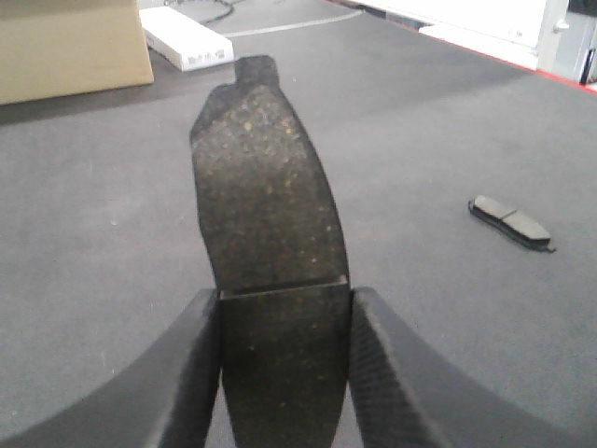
Operator: Need to know the nearer one: the spot at 499,32 or the spot at 164,402.
Robot: Comparing how far the spot at 499,32 and the spot at 164,402 are from the camera, the nearer is the spot at 164,402.
Operator: Need to know the nearer one: the spot at 230,63 or the spot at 95,380.
Robot: Comparing how far the spot at 230,63 and the spot at 95,380 are from the camera, the nearer is the spot at 95,380.
Operator: Need to know the nearer one: the spot at 220,273 or the spot at 127,325.
Robot: Comparing how far the spot at 220,273 and the spot at 127,325 are from the camera, the nearer is the spot at 220,273.
Operator: So is the spot at 515,306 further from the camera than 80 cm, would you say? Answer yes or no.
Robot: no
Operator: Judging from the image, how far is the spot at 164,402 from the spot at 499,32?
Robot: The direct distance between the spot at 164,402 and the spot at 499,32 works out to 125.2 cm.
Operator: If you stretched a string from the spot at 230,63 straight to the spot at 220,273, how long would it be?
Robot: The estimated distance from the spot at 220,273 to the spot at 230,63 is 112.7 cm.
Operator: Can you estimate how far the spot at 127,325 is from the spot at 515,306?
Robot: Measured point to point, the spot at 515,306 and the spot at 127,325 are 38.4 cm apart.
